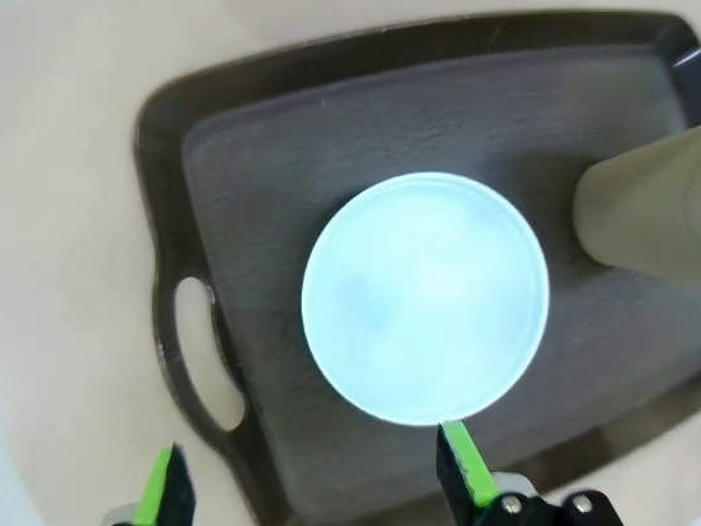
depth reading for the spot at pixel <507, 383> = 8.1 inches
the spot at pixel <247, 521> distance from lens = 10.1 inches
range offset the spot at pixel <618, 467> behind the spot at pixel <681, 259> = 4.4 inches
the spot at pixel <324, 419> depth (from camera) = 10.1 inches
